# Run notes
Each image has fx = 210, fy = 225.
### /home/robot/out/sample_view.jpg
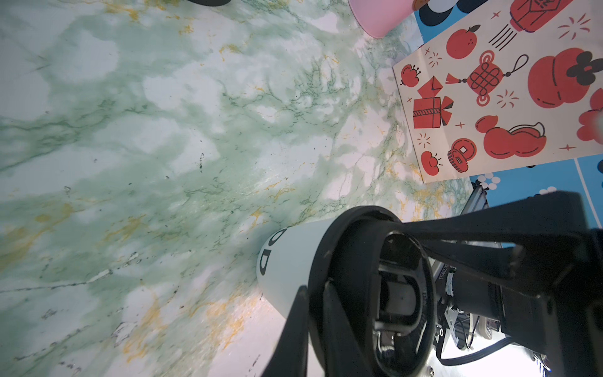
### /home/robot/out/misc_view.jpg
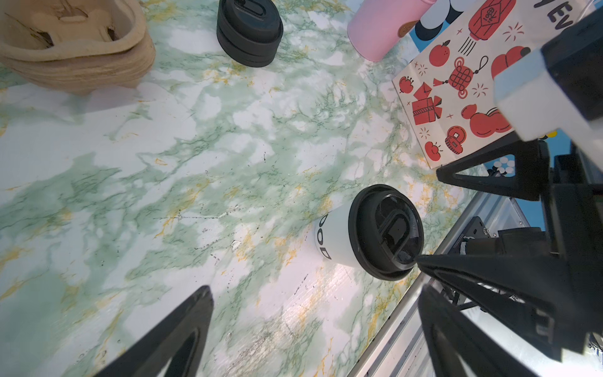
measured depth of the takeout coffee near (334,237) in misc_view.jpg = 23.3 centimetres.
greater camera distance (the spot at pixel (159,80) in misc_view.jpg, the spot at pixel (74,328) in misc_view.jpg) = The spot at pixel (159,80) in misc_view.jpg.
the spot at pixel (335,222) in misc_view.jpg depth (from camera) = 23.6 centimetres.
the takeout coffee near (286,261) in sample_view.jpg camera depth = 14.1 centimetres.
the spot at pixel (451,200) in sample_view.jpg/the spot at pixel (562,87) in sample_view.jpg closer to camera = The spot at pixel (562,87) in sample_view.jpg.
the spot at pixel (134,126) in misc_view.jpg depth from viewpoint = 23.3 centimetres.
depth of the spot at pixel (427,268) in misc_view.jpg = 15.9 centimetres.
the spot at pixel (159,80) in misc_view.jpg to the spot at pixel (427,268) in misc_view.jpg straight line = 33.9 centimetres.
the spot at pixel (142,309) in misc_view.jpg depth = 19.6 centimetres.
